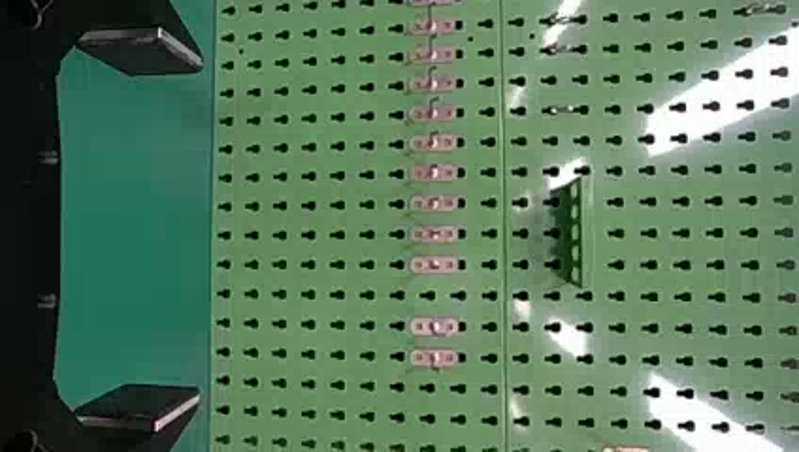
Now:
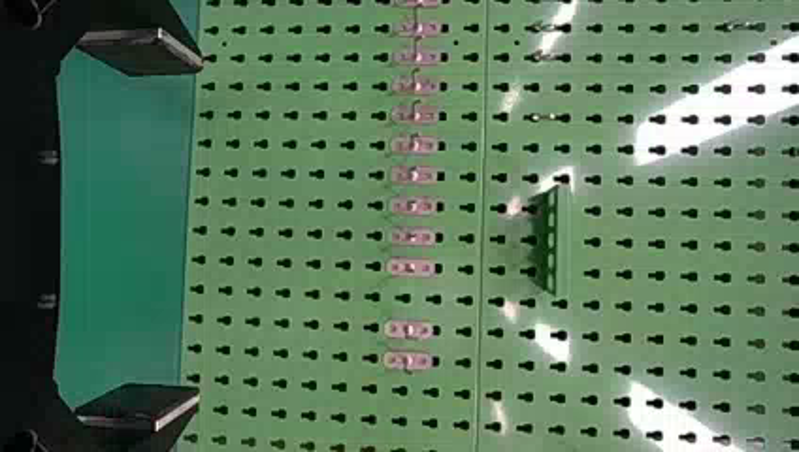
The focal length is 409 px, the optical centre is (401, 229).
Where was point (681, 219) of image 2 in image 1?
[705, 207]
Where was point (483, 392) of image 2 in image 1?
[510, 387]
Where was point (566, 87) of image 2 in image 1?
[583, 79]
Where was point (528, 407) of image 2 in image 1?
[556, 401]
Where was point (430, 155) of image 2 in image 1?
[449, 152]
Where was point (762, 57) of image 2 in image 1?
[783, 39]
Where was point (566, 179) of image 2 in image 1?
[587, 171]
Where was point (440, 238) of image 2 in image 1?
[462, 234]
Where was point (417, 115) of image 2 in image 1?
[435, 113]
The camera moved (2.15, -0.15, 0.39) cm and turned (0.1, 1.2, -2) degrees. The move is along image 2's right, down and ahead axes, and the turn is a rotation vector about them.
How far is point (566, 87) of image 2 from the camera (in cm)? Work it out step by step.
Match in image 1: (583, 79)
Lens distortion: small
With the camera's turn undone = (583, 79) rotated by (-0.1, -1.2, 2) degrees = (578, 87)
Parallax in x = 578 − 566 = 12 px
Pixels from centre = 578 − 401 = 177 px
Depth = (focal length × move right − pixels from centre × move ahead) / parallax = (409 × 2.15 − 177 × 0.39) / 12 = (879.35 − 69.03) / 12 = 810.32 / 12 = 67.5 cm
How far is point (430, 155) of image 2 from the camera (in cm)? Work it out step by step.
Match in image 1: (449, 152)
Lens distortion: small
With the camera's turn undone = (449, 152) rotated by (-0.1, -1.2, 2) degrees = (443, 154)
Parallax in x = 443 − 430 = 13 px
Pixels from centre = 443 − 401 = 42 px
Depth = (focal length × move right − pixels from centre × move ahead) / parallax = (409 × 2.15 − 42 × 0.39) / 13 = (879.35 − 16.38) / 13 = 862.97 / 13 = 66.4 cm
